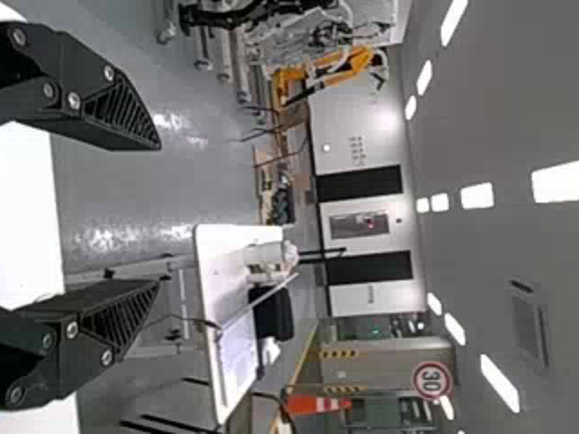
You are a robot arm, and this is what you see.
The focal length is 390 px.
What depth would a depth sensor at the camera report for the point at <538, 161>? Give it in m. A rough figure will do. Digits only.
3.2

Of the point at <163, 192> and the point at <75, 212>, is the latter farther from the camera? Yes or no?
no

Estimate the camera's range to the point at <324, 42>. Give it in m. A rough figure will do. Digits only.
3.8

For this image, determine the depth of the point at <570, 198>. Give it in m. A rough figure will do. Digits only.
2.8

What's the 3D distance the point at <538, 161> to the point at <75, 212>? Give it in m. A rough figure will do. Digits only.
3.4

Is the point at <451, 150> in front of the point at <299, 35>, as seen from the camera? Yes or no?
no

